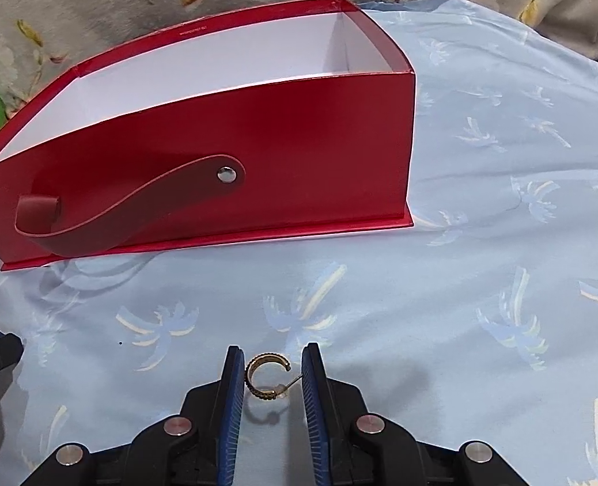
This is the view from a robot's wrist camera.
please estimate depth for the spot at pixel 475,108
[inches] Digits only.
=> 11.7
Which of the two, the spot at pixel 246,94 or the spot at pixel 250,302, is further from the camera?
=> spot at pixel 250,302
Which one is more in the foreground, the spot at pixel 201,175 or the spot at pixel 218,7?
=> spot at pixel 201,175
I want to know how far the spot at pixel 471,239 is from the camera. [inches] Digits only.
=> 7.4
